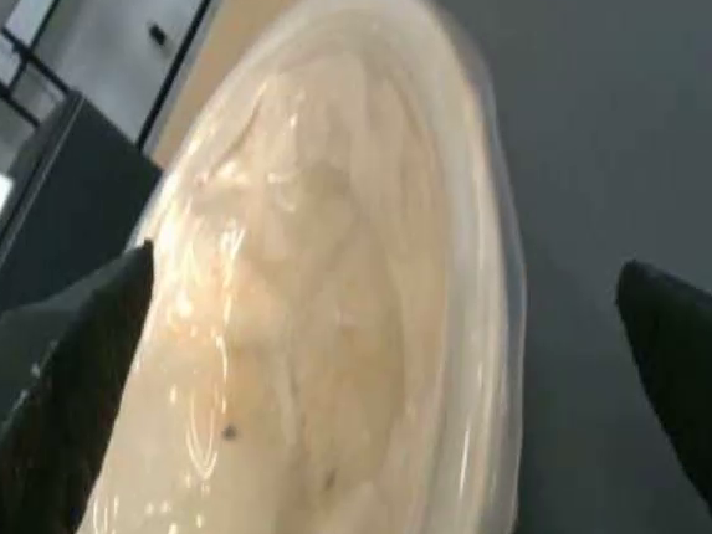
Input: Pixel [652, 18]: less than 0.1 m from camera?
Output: no
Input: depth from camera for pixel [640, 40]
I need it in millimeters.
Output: around 194 mm
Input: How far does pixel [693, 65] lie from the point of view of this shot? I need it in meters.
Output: around 0.176 m
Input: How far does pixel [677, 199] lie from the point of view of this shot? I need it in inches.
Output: around 6.4 in
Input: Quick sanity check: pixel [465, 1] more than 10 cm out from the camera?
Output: yes
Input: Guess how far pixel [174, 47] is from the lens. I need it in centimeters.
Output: around 301.5 cm
